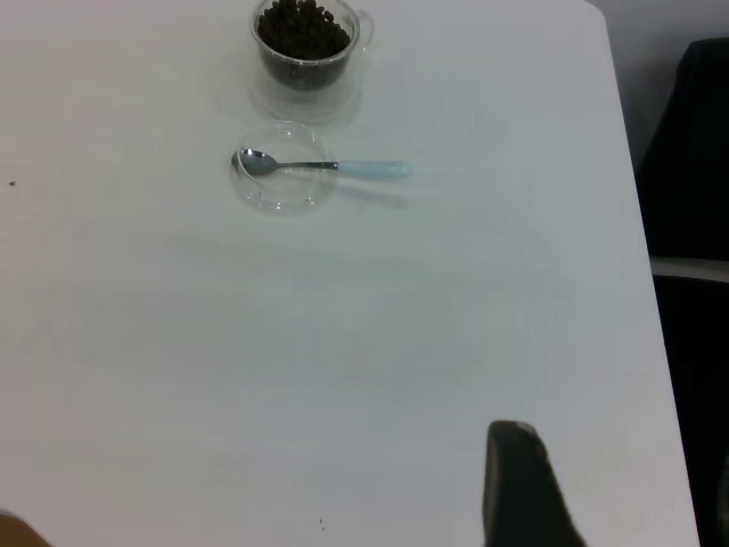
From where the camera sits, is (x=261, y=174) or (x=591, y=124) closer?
(x=261, y=174)

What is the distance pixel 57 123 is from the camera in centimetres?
57.3

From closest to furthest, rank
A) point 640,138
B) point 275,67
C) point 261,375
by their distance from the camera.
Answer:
point 261,375
point 275,67
point 640,138

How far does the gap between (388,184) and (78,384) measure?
0.284m

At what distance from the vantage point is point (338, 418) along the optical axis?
469 millimetres

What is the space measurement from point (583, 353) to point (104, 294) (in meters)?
0.352

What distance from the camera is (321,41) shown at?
56.2cm

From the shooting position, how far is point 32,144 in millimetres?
559

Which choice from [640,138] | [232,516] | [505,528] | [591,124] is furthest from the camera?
[640,138]

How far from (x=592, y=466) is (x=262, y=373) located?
23.4 cm

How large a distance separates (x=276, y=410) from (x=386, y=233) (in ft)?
0.561

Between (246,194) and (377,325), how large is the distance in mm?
153

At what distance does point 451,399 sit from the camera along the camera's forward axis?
48.6cm

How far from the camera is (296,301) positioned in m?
0.512

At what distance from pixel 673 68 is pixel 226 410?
2.343ft

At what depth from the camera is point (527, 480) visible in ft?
0.331

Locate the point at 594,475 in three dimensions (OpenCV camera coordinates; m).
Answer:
(0.158, 0.132, 0.470)

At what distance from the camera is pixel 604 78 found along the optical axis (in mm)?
674

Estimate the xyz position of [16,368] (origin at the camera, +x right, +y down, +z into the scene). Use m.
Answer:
(-0.226, 0.059, 0.463)

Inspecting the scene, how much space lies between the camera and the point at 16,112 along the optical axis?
1.886 ft

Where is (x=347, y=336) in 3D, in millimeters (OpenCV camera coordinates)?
(-8, 41, 502)

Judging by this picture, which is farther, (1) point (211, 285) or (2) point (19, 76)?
(2) point (19, 76)

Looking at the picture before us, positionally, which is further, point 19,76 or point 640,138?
point 640,138
